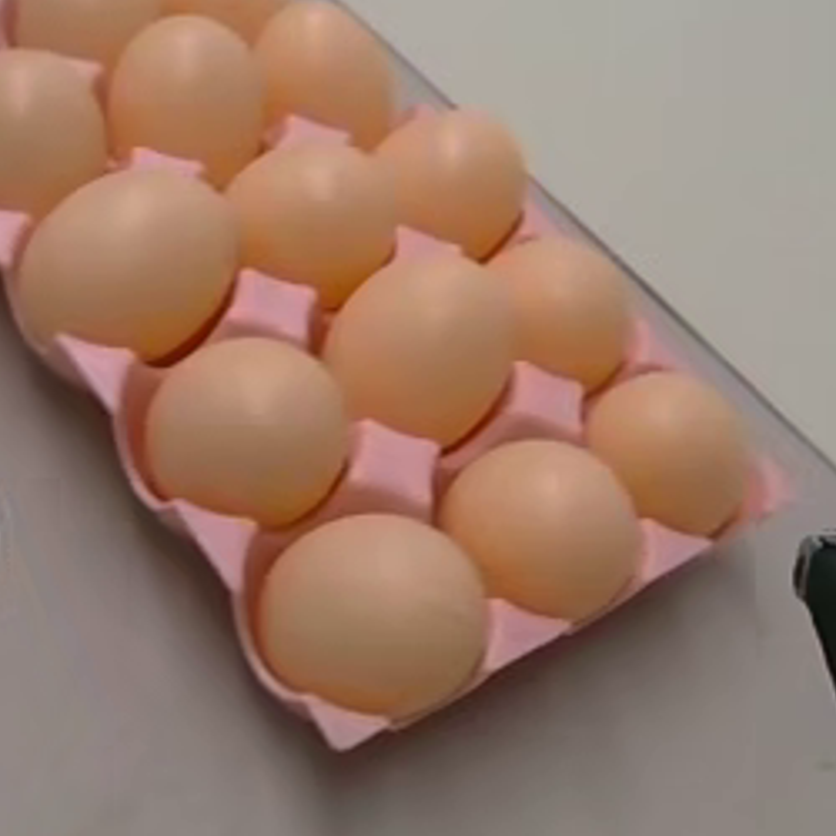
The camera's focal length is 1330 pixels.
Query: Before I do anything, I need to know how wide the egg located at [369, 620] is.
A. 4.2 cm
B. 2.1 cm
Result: A. 4.2 cm
